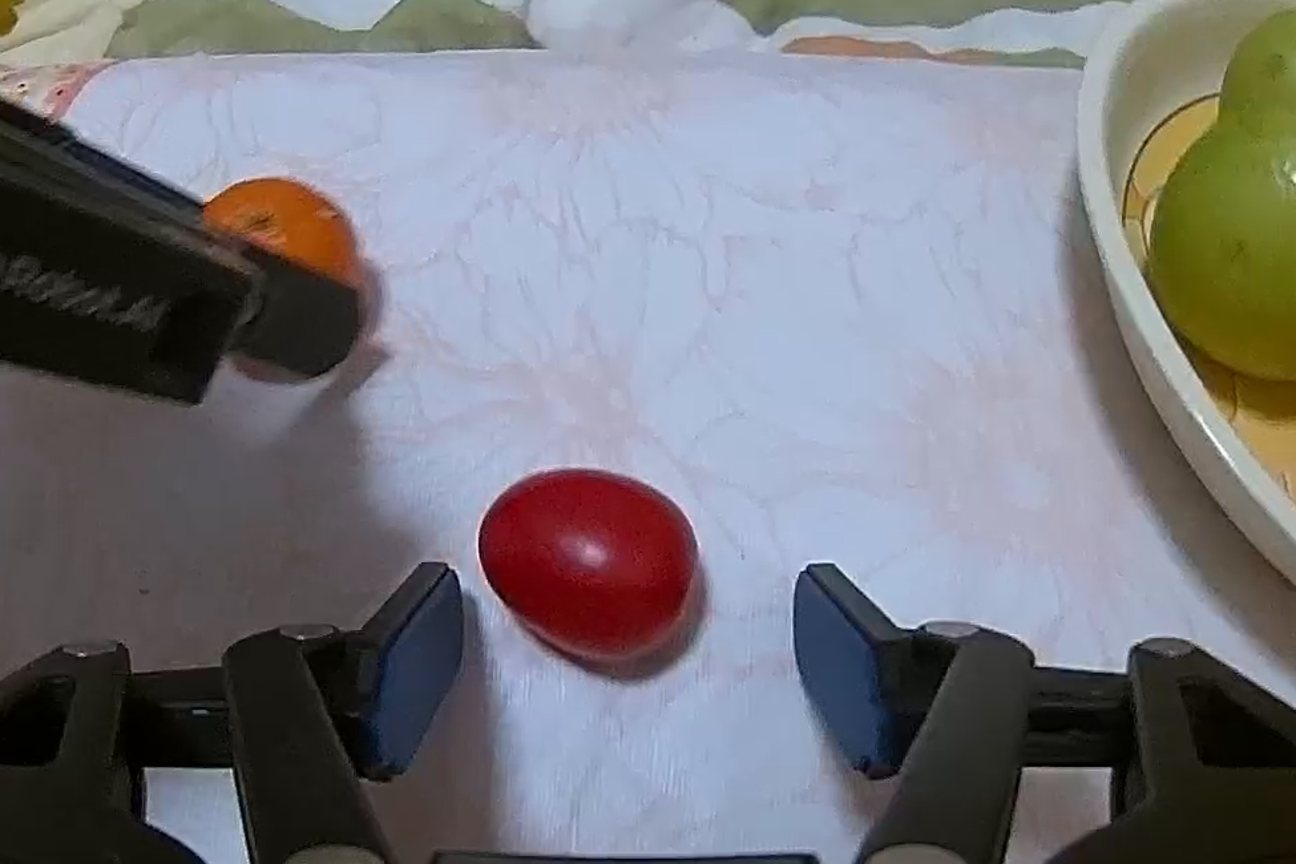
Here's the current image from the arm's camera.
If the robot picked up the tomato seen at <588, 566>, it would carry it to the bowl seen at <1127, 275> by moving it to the right in the frame.
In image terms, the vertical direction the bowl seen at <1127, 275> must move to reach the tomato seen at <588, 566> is down.
